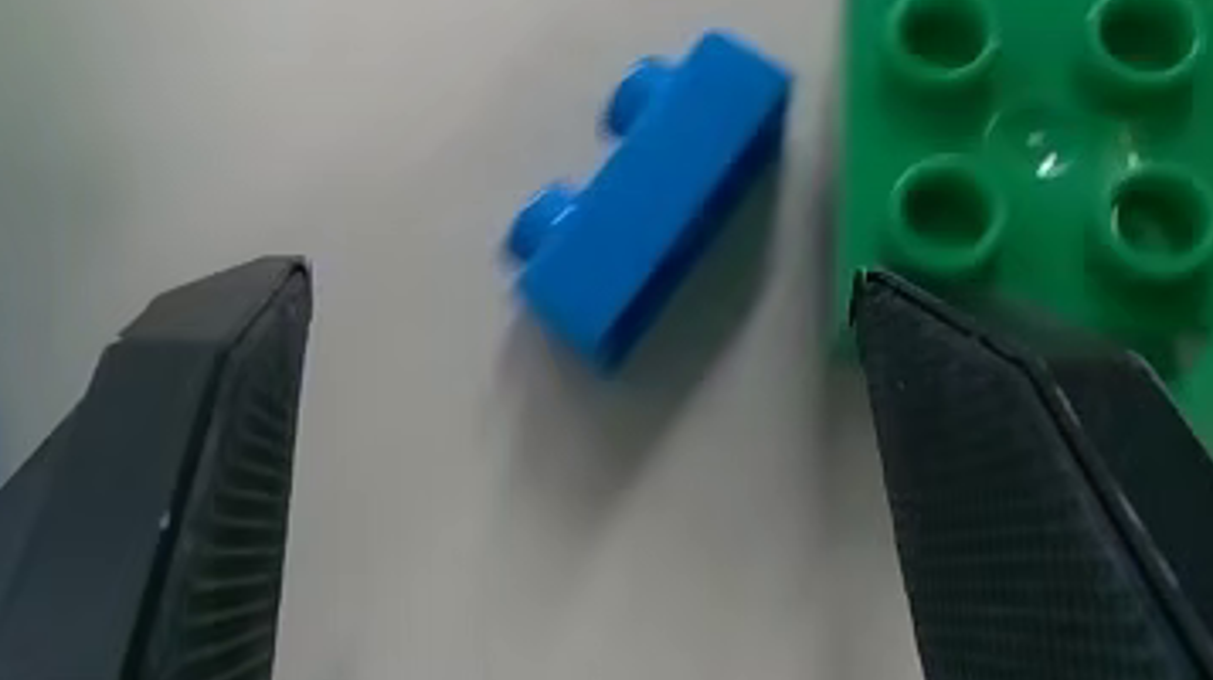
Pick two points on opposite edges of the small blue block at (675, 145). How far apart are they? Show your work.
Actual span ≈ 3.1 cm
Edge pixels: (542, 324), (750, 47)
Span in pixels = √((750 − 542)² + (324 − 47)²) = 346 px
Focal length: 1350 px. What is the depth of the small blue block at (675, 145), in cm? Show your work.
Distance = focal length × actual span ÷ span in pixels = 1350 × 3.1 ÷ 346 = 12.1 cm
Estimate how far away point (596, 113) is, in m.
0.135
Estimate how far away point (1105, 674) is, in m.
0.066
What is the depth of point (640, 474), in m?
0.123
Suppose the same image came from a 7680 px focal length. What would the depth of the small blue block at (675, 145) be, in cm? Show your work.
Distance = focal length × actual span ÷ span in pixels = 7680 × 3.1 ÷ 346 = 68.8 cm
